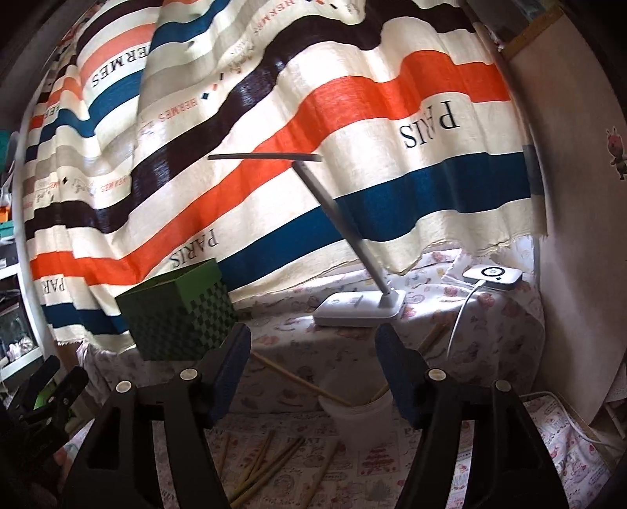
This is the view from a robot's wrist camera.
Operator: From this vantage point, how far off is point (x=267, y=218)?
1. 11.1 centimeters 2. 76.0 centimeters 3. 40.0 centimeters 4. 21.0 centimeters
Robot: 3. 40.0 centimeters
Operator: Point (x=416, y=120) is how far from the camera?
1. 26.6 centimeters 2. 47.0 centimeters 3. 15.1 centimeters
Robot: 1. 26.6 centimeters
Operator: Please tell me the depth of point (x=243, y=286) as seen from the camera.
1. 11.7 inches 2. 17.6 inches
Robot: 2. 17.6 inches
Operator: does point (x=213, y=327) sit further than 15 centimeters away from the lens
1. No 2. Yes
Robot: 2. Yes
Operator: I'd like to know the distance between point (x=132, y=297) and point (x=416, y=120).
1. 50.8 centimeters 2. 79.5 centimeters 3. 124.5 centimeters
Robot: 1. 50.8 centimeters
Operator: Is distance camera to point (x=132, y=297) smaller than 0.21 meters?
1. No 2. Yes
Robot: 1. No
